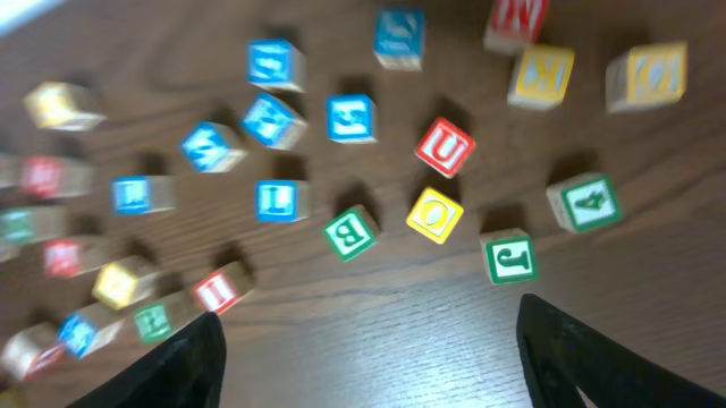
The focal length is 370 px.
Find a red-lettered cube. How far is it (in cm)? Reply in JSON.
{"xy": [445, 149], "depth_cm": 25.1}
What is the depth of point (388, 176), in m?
0.290
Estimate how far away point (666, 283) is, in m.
0.259
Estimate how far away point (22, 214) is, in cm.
32.5
